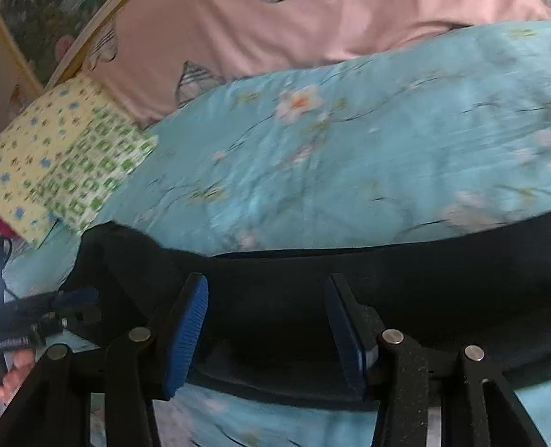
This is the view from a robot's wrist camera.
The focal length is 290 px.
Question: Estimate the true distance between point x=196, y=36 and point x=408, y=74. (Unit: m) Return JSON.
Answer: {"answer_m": 0.465}

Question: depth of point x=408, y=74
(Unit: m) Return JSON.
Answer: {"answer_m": 0.367}

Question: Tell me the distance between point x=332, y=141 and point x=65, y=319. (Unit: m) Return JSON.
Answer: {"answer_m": 0.367}

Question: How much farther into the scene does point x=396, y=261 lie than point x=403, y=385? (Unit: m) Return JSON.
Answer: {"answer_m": 0.124}

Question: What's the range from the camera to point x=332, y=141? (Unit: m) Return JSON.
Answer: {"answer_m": 0.358}

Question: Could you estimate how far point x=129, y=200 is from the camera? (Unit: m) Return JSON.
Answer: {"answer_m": 0.576}

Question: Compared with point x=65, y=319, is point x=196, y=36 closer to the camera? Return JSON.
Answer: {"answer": false}

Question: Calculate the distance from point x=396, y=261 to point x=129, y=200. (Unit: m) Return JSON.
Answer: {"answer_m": 0.567}

